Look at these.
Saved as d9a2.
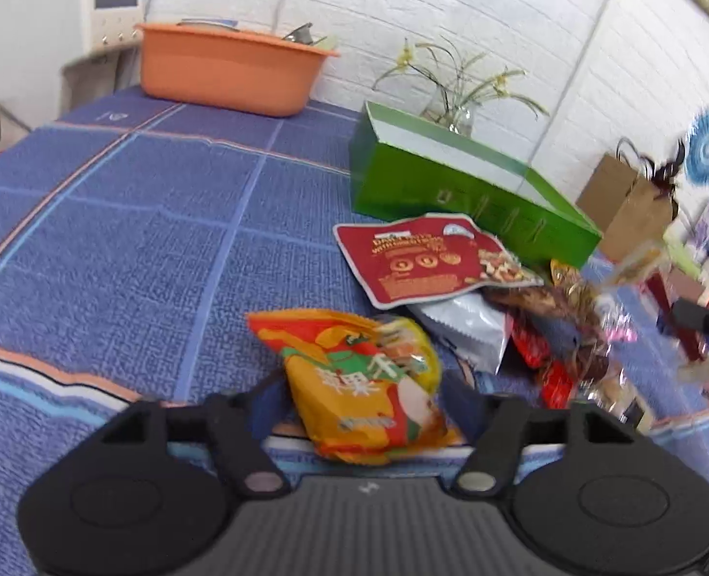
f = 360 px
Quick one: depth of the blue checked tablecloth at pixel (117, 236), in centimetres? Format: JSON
{"value_cm": 19.8}

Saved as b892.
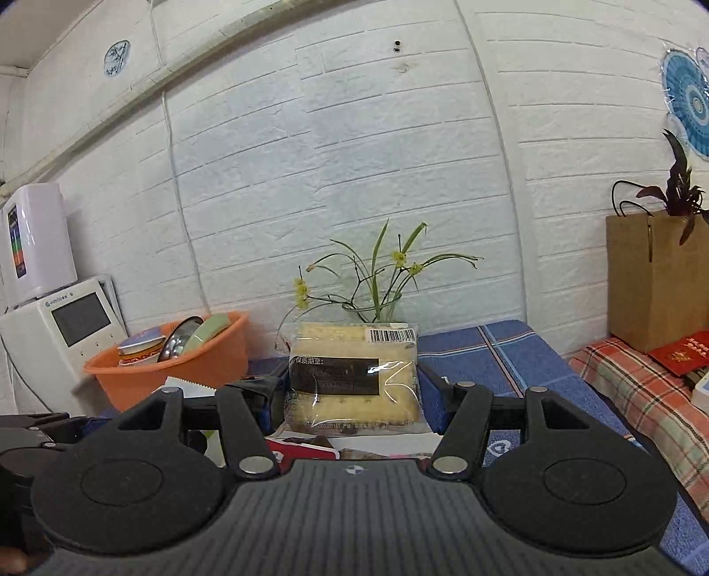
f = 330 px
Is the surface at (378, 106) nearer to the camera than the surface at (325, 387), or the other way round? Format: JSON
{"value": "surface at (325, 387)"}

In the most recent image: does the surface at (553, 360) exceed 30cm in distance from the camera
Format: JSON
{"value": true}

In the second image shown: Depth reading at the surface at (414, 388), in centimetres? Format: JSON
{"value_cm": 12.7}

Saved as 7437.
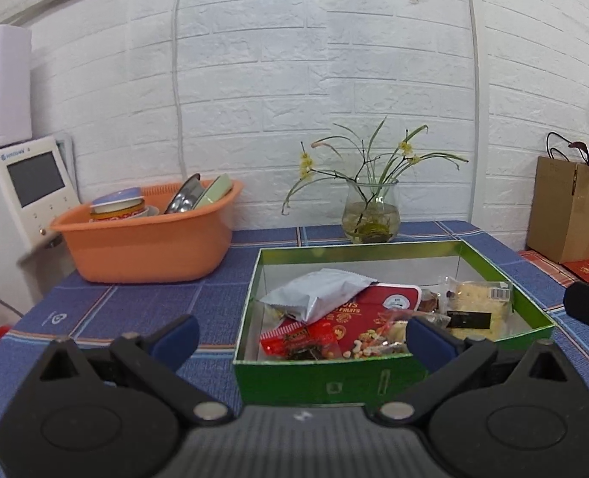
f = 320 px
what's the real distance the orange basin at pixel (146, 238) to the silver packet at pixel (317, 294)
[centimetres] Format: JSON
{"value_cm": 26.4}

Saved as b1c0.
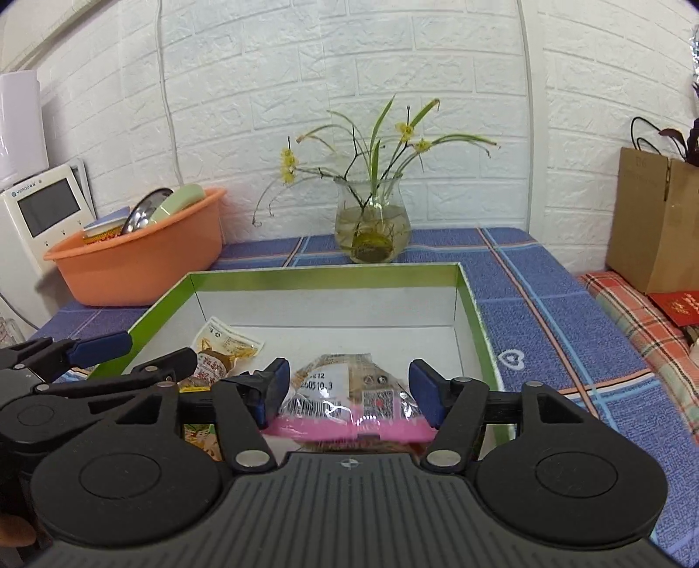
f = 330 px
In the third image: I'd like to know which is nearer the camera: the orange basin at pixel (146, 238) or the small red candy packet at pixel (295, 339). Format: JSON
{"value": "small red candy packet"}

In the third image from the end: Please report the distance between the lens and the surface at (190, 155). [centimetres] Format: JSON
{"value_cm": 60.0}

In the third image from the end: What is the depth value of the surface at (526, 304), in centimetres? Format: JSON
{"value_cm": 58.8}

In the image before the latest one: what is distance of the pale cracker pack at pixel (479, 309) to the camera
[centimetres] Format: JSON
{"value_cm": 27.0}

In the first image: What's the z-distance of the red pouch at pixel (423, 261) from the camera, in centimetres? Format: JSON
{"value_cm": 23.5}

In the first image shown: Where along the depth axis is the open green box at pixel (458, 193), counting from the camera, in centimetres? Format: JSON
{"value_cm": 30.6}

